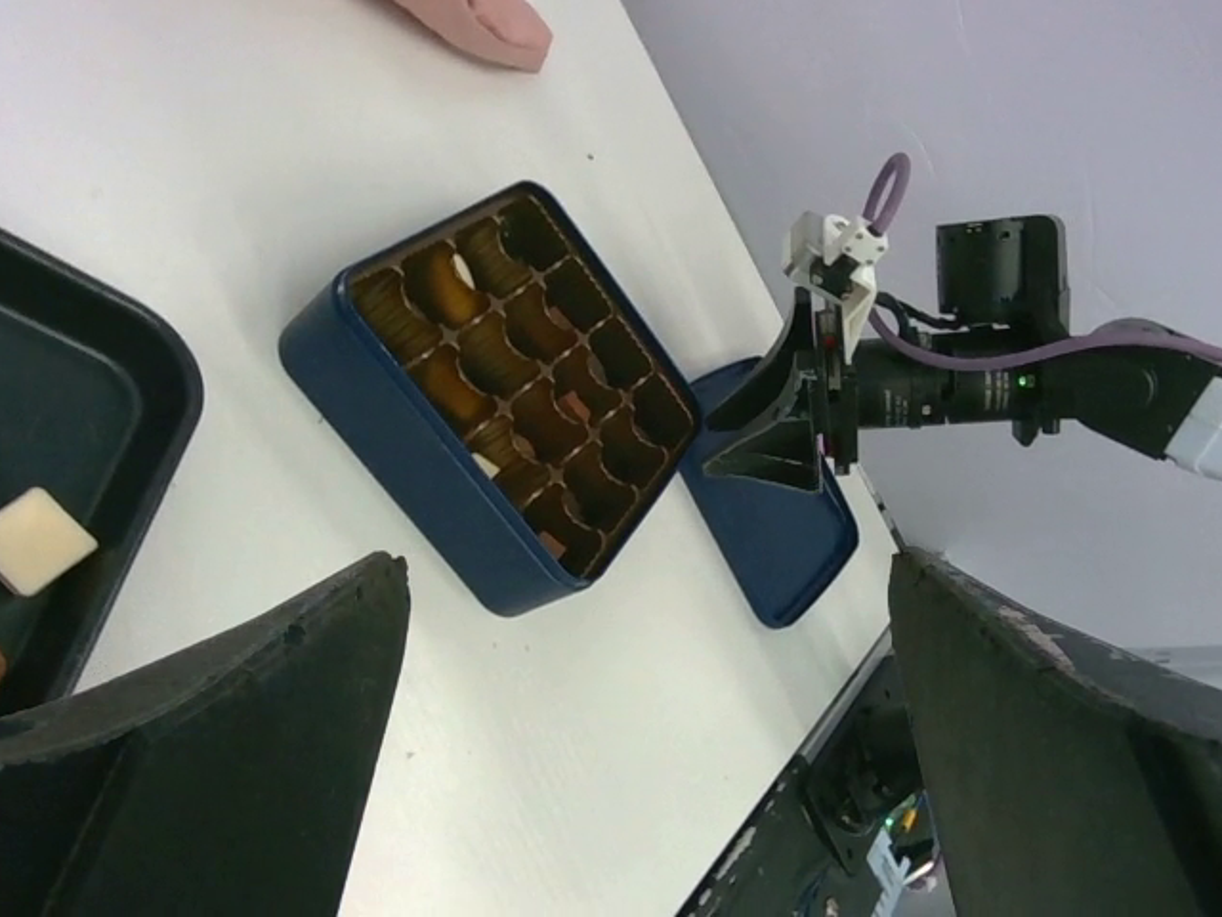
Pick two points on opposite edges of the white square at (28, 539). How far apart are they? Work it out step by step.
Real span: about 2.8 cm
Edges: (4, 507), (56, 578)
Apparent span = sqrt((56 - 4)^2 + (578 - 507)^2) = 88 px
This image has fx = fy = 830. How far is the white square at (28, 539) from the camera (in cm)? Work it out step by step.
Depth = focal length * real span / apparent span = 830 * 2.8 / 88 = 26.4 cm
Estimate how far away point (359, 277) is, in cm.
36.4
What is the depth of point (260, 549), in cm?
34.1
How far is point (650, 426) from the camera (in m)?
0.509
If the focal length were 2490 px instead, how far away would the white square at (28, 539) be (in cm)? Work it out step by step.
Depth = focal length * real span / apparent span = 2490 * 2.8 / 88 = 79.2 cm
